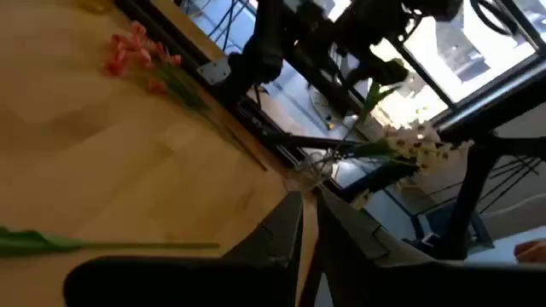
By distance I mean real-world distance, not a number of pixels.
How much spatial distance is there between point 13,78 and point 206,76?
320 millimetres

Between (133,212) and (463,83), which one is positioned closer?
(133,212)

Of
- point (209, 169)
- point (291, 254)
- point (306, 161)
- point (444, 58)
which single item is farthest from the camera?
point (444, 58)

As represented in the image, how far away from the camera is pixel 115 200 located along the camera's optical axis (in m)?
0.376

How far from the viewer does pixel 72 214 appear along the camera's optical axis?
0.336m

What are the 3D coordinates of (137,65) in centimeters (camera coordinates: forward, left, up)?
(52.3, 26.3, 17.4)

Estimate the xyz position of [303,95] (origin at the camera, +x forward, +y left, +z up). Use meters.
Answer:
(2.823, -0.282, 0.625)

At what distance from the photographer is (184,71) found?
23.55 inches

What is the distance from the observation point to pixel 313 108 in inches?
110.51

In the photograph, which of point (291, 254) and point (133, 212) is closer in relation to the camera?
point (291, 254)

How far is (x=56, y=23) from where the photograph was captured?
1.515 ft

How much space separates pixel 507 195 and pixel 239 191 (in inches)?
130.83

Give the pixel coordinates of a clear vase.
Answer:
(311, 166)

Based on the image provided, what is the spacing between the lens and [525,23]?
262.8 centimetres

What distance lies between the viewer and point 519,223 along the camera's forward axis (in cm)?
260.7

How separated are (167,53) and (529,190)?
136.90 inches

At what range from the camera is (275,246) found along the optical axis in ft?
0.207

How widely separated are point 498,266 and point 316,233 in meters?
0.048
